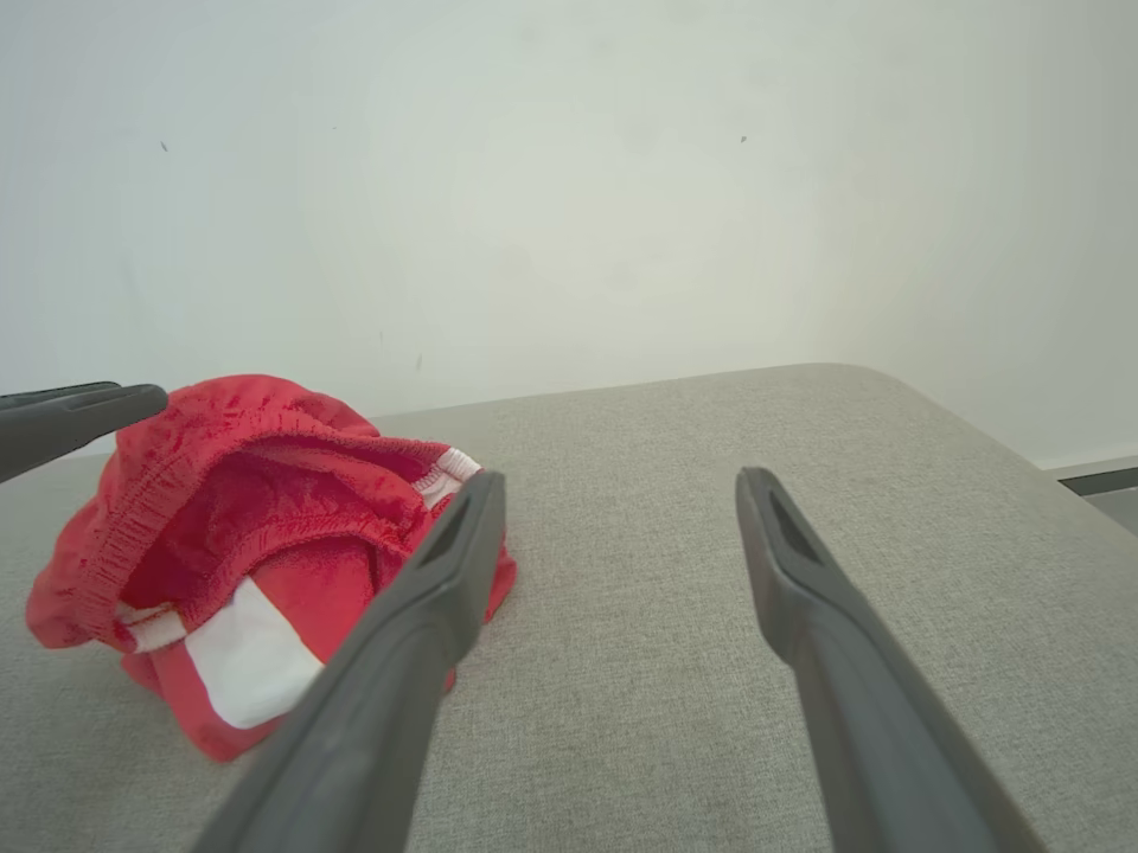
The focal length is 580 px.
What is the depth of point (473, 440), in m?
0.443
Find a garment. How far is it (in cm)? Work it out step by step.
Position in the image: (263, 511)
Endpoints: (127, 672), (337, 401)
Apparent span = √((337 - 127)² + (672 - 401)²) = 343 px
True span ≈ 14.4 cm
Depth = focal length × true span / apparent span = 580 × 14.4 / 343 = 24.3 cm
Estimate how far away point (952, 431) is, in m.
0.439
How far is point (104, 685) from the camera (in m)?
0.253
